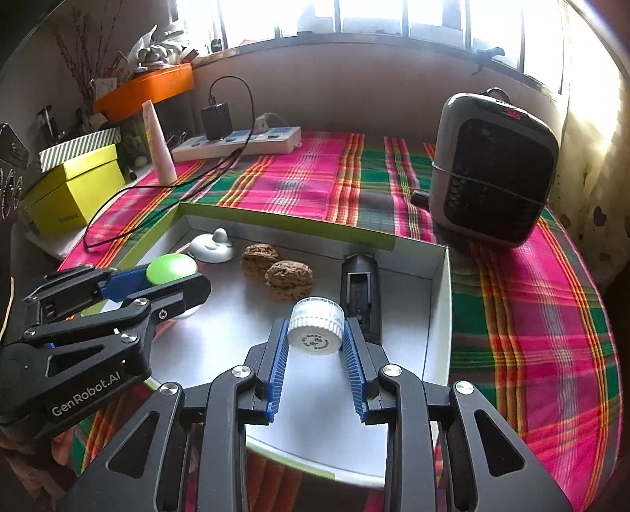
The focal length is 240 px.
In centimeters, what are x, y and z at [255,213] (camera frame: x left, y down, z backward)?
(4.5, -4.0, -18.5)

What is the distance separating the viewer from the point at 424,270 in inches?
6.52

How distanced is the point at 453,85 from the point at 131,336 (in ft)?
1.923

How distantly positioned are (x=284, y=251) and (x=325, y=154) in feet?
0.714

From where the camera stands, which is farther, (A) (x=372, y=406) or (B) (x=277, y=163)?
(B) (x=277, y=163)

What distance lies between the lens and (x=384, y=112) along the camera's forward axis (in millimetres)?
420

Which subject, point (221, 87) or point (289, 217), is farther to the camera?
point (221, 87)

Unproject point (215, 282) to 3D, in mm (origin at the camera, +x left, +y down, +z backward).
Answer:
(78, 14, -182)

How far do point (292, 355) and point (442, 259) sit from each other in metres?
0.117

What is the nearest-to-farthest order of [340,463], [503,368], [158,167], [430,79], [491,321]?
[340,463]
[503,368]
[491,321]
[158,167]
[430,79]

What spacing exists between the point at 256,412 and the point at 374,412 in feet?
0.121

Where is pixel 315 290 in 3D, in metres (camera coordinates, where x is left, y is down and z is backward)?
(-0.002, 0.019, -0.172)

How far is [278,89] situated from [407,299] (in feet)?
1.701

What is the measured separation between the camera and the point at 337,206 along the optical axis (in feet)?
0.796

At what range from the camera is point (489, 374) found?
11.6 cm

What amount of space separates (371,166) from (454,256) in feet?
0.604

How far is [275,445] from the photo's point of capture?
0.337ft

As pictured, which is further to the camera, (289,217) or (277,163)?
(277,163)

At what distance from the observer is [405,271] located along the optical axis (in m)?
0.173

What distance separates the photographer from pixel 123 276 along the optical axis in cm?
11.3

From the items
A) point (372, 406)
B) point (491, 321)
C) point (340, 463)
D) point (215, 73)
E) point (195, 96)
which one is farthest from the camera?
point (195, 96)

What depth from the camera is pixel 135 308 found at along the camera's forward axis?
8.5 cm

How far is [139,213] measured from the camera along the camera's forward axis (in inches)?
10.92
